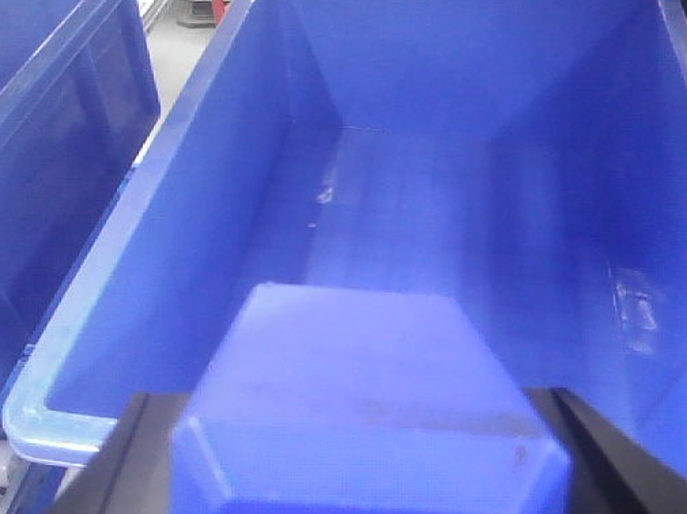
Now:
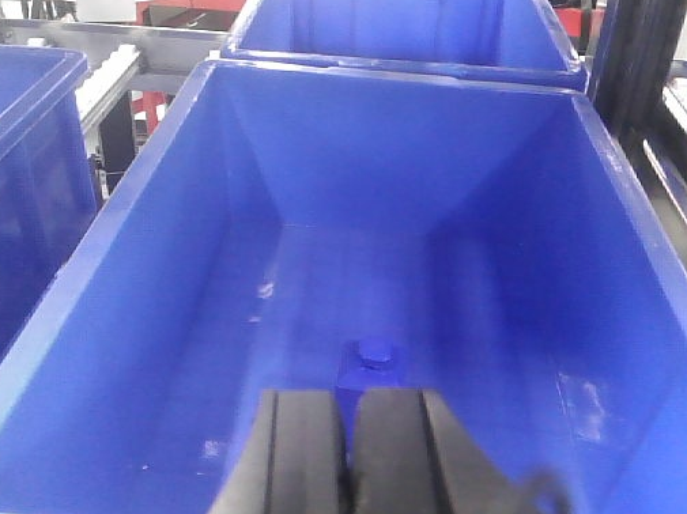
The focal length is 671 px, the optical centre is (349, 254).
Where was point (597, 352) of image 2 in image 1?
[657, 270]
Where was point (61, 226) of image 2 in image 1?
[129, 129]
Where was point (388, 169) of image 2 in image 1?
[452, 70]
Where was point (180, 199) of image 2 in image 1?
[239, 106]
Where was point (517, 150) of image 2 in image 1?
[592, 49]
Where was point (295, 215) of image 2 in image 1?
[356, 117]
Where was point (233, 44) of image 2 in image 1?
out of view
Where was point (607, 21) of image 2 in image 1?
out of view
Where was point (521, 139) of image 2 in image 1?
[598, 37]
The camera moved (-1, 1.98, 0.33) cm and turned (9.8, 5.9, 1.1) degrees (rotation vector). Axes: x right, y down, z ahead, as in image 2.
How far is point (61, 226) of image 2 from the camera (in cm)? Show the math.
Match in image 1: (129, 129)
Lens distortion: small
Without the rotation = (129, 129) rotated by (-9.8, -5.9, -1.1) degrees = (53, 248)
Disparity in y = 248 - 226 = 22 px
Pixels from centre = 248 - 254 = -6 px
Depth = (focal length * move down - pixels from centre * move ahead) / disparity = (671 * 1.98 - (-6) * 0.33) / 22 = (1328.58 - (-1.98)) / 22 = 1330.56 / 22 = 60.5 cm
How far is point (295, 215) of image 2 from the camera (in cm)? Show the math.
Match in image 1: (356, 117)
Lens distortion: small
Without the rotation = (356, 117) rotated by (-9.8, -5.9, -1.1) degrees = (286, 234)
Disparity in y = 234 - 215 = 19 px
Pixels from centre = 234 - 254 = -20 px
Depth = (focal length * move down - pixels from centre * move ahead) / disparity = (671 * 1.98 - (-20) * 0.33) / 19 = (1328.58 - (-6.6)) / 19 = 1335.18 / 19 = 70.3 cm
